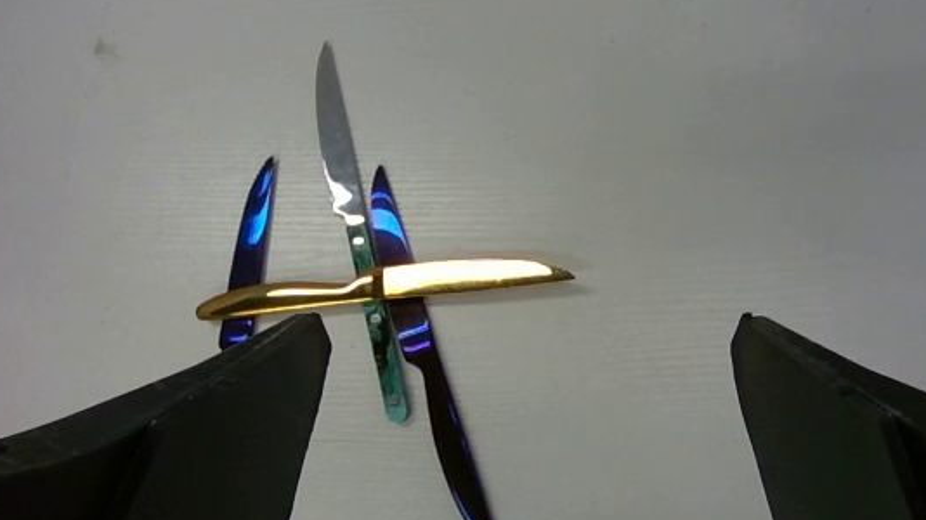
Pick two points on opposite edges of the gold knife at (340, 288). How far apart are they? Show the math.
Physical size ~ 20.1 cm
Opposite edges: (202, 304), (550, 265)
Size in pixels = sqrt((550 - 202)**2 + (304 - 265)**2) = 350 px
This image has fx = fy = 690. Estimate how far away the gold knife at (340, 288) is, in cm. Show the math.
Distance from the camera = focal length * physical size / size in pixels = 690 * 20.1 / 350 = 39.6 cm
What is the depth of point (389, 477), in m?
0.36
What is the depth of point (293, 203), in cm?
40.4
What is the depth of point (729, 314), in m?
0.37
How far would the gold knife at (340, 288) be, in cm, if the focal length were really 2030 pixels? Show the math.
Distance from the camera = focal length * physical size / size in pixels = 2030 * 20.1 / 350 = 116.6 cm
